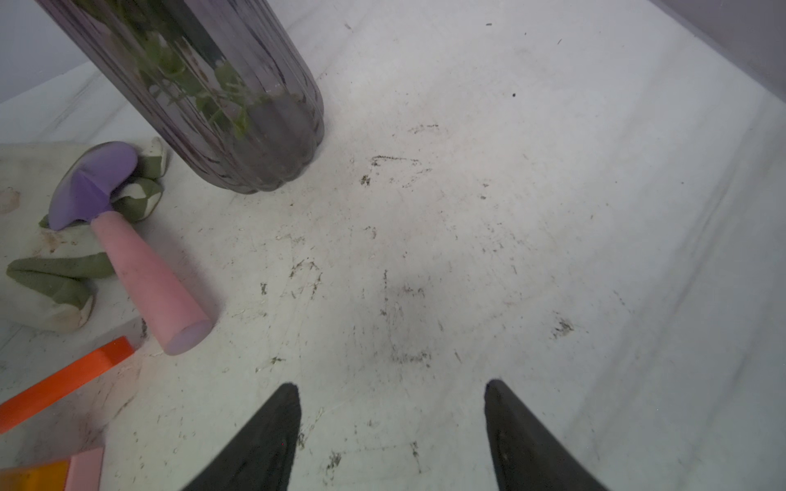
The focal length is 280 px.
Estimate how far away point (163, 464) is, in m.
0.153
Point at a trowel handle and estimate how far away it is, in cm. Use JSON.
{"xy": [173, 314], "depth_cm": 15.6}
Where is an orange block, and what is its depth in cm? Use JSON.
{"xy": [66, 379], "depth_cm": 14.8}
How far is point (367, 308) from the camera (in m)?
0.166
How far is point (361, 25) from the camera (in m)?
0.249
